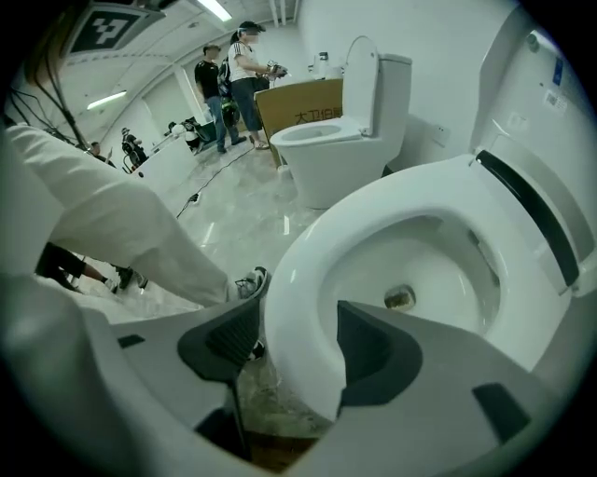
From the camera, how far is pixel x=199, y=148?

I'd estimate 226.4 centimetres.

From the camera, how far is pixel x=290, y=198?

I'd estimate 87.8 centimetres.

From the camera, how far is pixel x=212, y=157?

I'd estimate 180.5 centimetres.

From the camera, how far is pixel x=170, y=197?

I'd estimate 136.8 centimetres.

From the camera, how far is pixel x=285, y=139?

I'd estimate 61.0 centimetres.

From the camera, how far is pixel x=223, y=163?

I'd estimate 152.2 centimetres.

